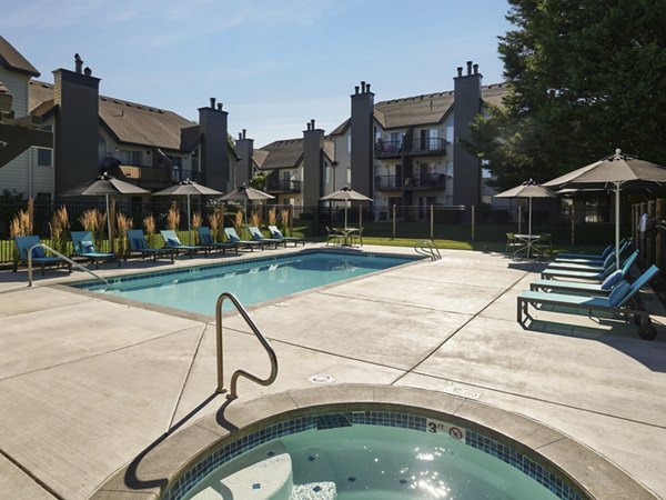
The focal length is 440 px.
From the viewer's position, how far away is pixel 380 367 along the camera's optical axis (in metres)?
4.87

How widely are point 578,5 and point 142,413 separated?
1980 cm

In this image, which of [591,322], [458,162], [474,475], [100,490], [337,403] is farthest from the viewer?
[458,162]

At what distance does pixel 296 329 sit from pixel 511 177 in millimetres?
19396

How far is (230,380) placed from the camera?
437cm

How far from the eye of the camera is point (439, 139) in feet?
109

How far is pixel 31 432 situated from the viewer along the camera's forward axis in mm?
3365

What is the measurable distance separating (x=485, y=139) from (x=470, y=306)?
17888 mm

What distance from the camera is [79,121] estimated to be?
25172 millimetres

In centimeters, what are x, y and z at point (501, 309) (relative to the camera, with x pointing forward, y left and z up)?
(777, -297, -105)

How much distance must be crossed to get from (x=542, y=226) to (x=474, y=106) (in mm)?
11099

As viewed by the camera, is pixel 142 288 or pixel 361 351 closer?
pixel 361 351

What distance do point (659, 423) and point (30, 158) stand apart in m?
28.1

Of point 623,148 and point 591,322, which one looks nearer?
point 591,322

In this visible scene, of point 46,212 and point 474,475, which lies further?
point 46,212

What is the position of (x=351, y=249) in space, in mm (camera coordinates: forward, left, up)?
(18766, -782, 24)

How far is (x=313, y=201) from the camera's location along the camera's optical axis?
3900cm

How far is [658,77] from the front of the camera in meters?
14.9

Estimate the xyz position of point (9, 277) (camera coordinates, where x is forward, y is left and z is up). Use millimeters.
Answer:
(10664, 7851, -660)

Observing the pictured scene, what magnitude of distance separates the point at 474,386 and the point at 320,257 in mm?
14002

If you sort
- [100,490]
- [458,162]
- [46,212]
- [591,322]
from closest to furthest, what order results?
[100,490] < [591,322] < [46,212] < [458,162]

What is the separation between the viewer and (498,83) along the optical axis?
120 feet

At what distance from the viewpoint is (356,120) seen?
36.6 metres
